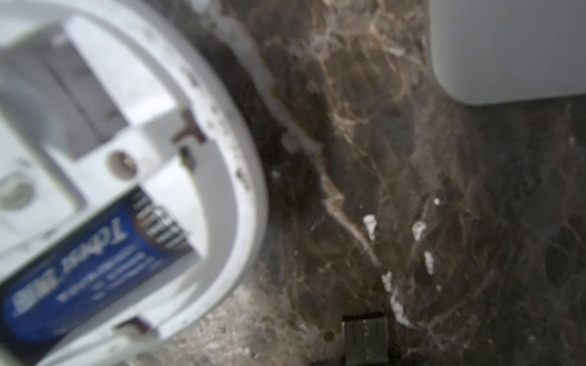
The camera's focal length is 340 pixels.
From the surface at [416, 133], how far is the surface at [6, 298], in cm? approx. 8.7 cm
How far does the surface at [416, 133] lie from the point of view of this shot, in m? approx. 0.079 m
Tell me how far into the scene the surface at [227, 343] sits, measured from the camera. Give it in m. approx. 0.096 m
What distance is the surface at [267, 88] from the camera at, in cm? approx. 8.1 cm
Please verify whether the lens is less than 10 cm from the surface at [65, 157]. yes
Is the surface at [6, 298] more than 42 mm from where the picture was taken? yes
